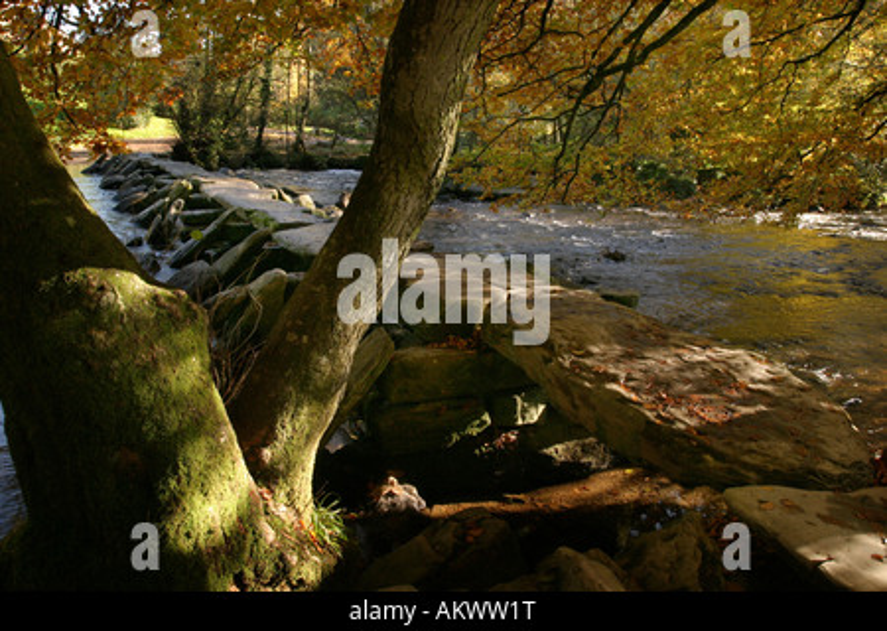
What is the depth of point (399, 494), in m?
3.62
